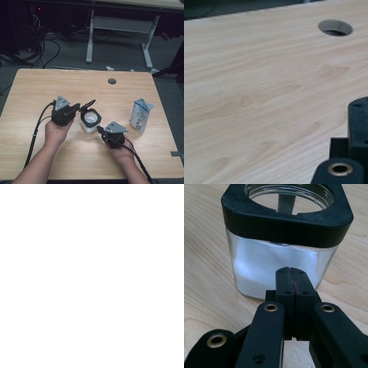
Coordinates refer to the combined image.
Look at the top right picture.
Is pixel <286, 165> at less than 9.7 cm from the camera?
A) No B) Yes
A)
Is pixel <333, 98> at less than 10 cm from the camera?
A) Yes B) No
B)
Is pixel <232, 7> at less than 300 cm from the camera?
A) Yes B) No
A)
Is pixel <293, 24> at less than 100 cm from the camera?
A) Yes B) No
A)
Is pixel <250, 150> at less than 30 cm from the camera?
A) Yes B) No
A)
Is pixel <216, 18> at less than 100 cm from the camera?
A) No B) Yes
B)
